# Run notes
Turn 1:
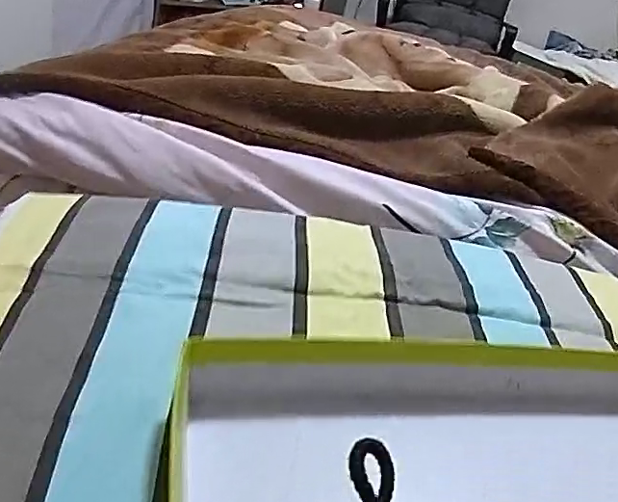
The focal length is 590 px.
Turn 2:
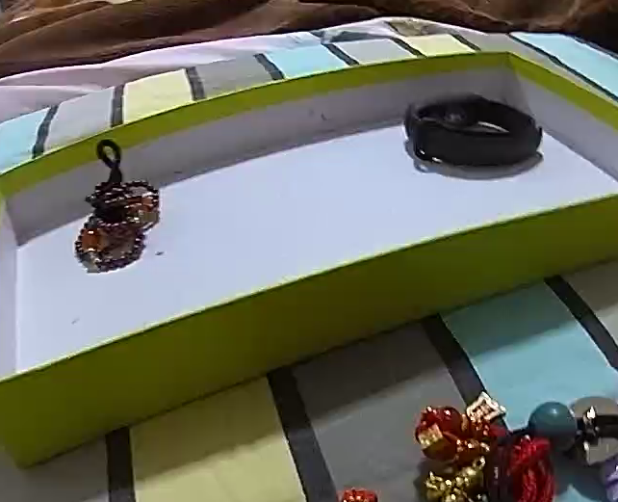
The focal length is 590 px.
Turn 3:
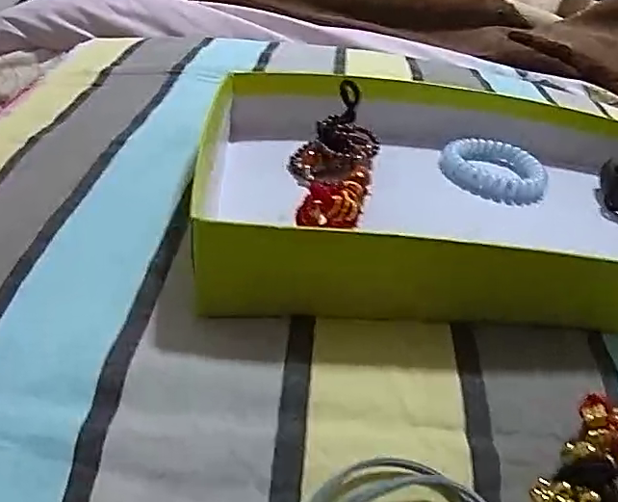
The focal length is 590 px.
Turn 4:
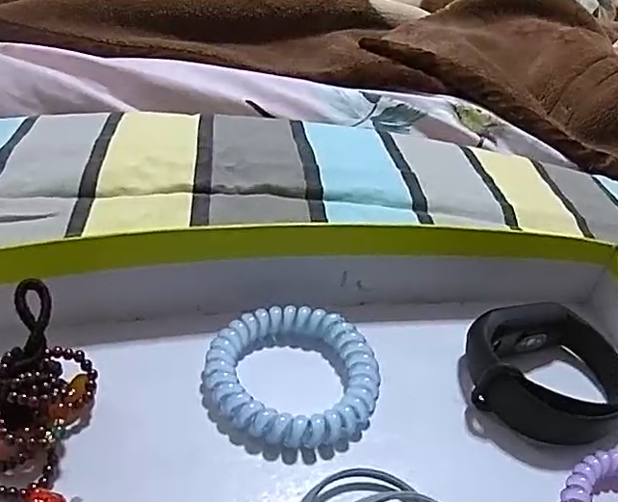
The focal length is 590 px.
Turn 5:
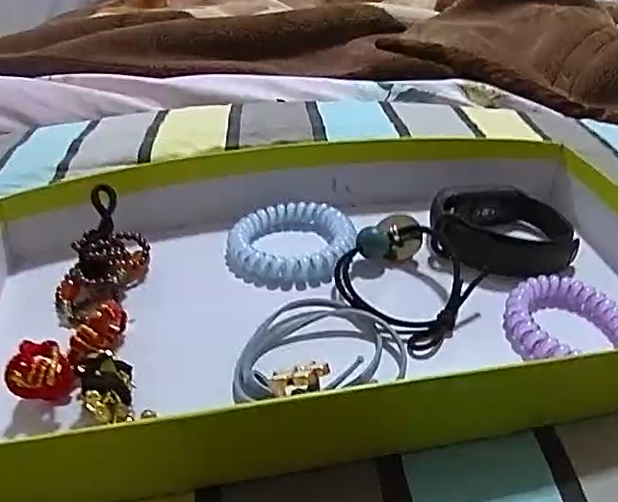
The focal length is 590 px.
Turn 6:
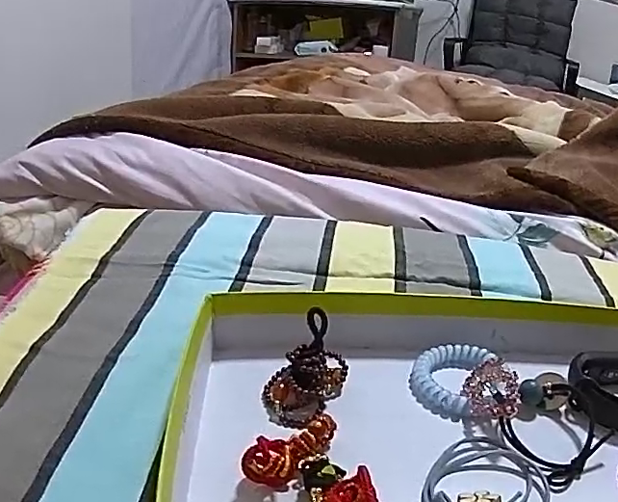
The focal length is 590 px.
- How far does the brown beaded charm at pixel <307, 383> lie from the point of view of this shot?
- 26.9 cm
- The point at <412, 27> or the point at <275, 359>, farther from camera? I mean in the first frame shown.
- the point at <412, 27>
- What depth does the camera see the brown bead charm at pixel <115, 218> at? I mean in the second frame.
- 23.4 cm
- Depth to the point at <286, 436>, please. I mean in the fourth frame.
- 15.4 cm
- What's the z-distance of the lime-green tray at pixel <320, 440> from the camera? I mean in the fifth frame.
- 14.8 cm
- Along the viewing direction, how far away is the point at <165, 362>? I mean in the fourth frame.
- 17.6 cm
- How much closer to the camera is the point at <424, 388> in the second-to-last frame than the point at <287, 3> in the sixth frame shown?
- 235.2 cm
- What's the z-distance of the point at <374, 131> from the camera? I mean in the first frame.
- 74.6 cm
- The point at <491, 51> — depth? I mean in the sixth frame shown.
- 242.4 cm
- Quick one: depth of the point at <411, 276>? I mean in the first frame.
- 35.8 cm
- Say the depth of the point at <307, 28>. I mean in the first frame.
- 140.9 cm
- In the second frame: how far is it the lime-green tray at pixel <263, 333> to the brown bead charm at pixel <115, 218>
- 10.4 cm
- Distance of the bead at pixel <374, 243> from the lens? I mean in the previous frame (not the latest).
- 23.3 cm
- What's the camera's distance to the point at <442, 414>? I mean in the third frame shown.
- 15.8 cm
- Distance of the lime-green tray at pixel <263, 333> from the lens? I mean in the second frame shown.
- 16.2 cm
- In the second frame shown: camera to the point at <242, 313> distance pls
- 15.4 cm
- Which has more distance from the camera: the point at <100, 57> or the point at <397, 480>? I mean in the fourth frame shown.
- the point at <100, 57>
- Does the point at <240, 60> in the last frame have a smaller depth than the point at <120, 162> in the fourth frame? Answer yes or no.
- no
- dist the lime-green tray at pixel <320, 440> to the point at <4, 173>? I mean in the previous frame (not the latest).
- 29.5 cm
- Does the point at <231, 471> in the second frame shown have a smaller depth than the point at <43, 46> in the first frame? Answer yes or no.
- yes
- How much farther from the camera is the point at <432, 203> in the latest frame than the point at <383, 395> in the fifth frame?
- 48.1 cm
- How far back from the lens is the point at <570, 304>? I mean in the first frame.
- 37.3 cm
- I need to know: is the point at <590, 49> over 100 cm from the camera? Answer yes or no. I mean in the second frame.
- no
